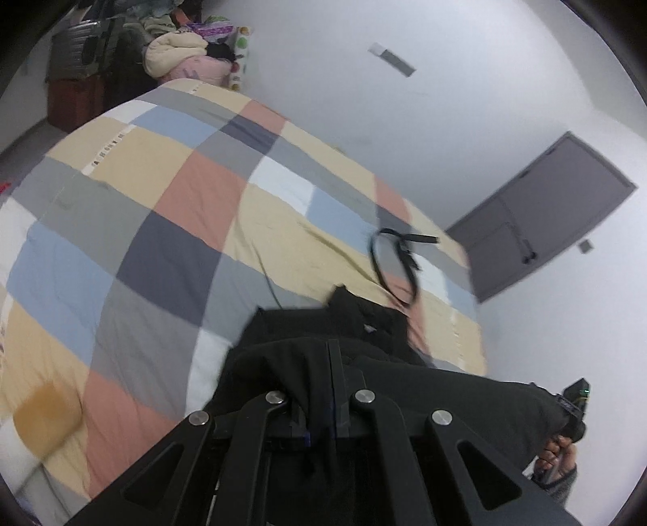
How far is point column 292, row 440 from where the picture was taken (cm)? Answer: 6.9 centimeters.
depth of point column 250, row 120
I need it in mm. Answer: 736 millimeters.
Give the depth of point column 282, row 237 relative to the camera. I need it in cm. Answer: 57.0 centimeters.
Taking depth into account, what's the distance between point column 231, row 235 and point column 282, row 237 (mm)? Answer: 126 millimeters.
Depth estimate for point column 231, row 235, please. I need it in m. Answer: 0.489 meters.
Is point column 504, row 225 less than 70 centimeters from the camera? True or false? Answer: False.
